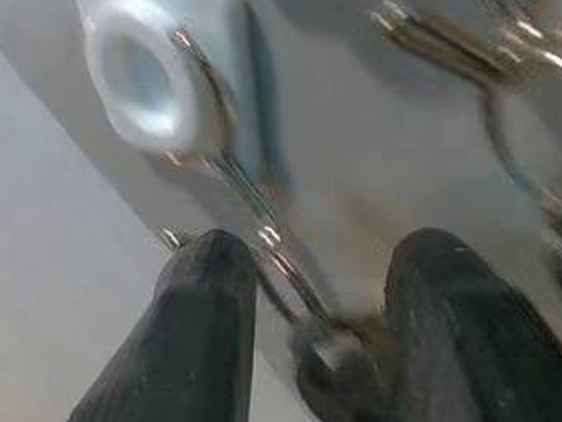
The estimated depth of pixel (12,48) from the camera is 172 millimetres.
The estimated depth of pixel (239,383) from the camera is 70 millimetres.
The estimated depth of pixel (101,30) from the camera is 126 millimetres.
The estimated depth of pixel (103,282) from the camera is 205 millimetres.
